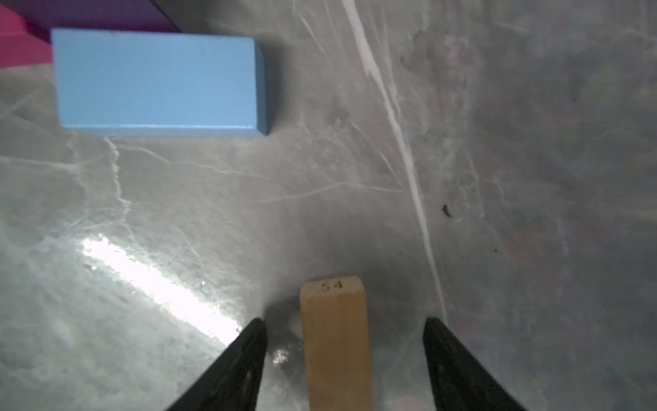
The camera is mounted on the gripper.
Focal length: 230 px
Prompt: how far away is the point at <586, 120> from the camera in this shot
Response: 10.0 centimetres

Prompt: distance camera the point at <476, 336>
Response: 10.2 centimetres

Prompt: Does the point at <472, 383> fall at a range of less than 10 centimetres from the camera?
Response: yes

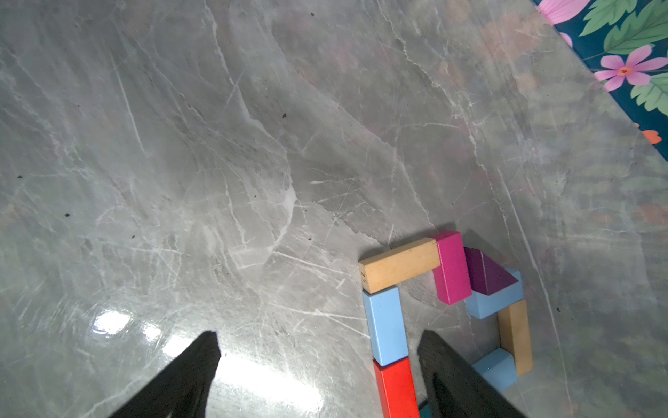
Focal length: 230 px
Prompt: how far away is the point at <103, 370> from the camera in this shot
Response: 16.3 centimetres

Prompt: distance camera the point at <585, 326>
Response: 29.9 centimetres

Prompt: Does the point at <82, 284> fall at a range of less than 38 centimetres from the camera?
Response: yes

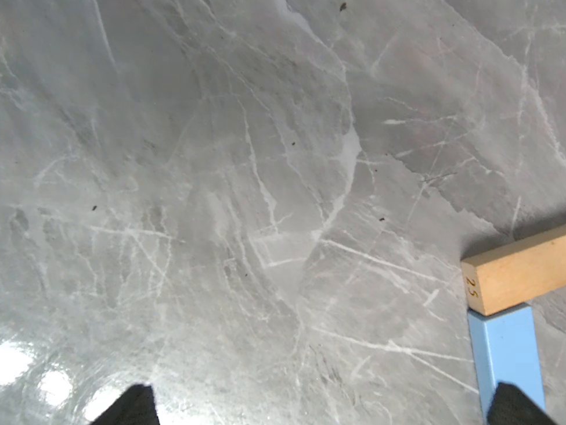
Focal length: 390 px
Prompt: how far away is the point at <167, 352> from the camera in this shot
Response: 18.5 centimetres

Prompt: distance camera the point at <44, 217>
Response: 17.5 centimetres

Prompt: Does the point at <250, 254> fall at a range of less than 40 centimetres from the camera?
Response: yes

